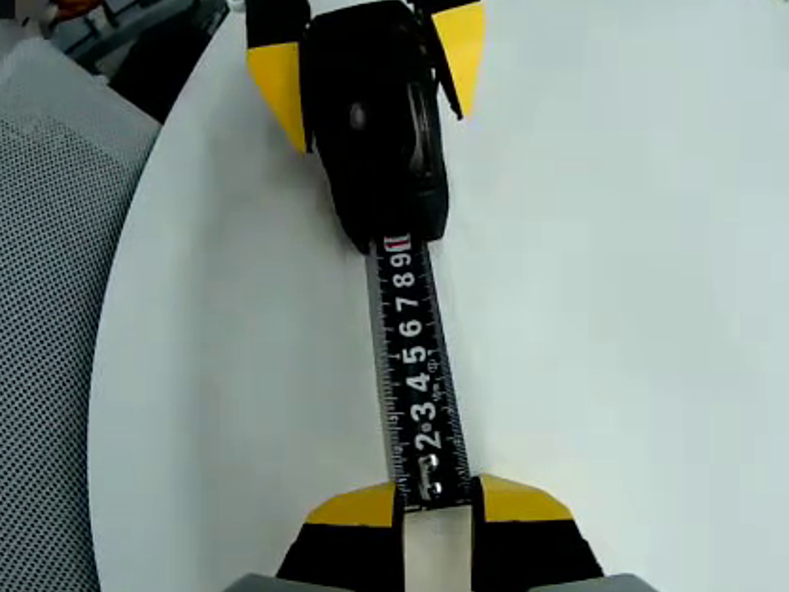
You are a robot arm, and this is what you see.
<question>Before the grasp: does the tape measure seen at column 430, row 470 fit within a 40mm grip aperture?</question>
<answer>Yes</answer>
